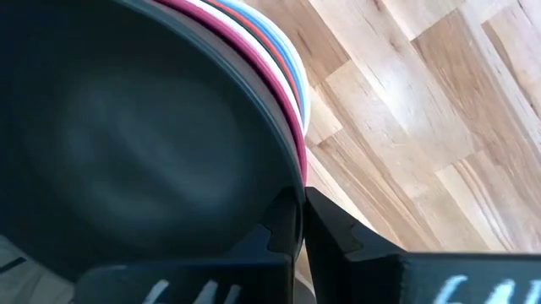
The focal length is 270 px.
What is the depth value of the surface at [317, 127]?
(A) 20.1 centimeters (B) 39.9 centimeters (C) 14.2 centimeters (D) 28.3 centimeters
(D)
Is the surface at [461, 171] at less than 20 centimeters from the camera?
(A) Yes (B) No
(B)
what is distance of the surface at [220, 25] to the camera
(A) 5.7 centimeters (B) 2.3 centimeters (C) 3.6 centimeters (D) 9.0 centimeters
(D)
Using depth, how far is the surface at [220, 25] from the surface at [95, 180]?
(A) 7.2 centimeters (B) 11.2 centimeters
(B)
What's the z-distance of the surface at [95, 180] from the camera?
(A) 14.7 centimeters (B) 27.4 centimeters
(A)
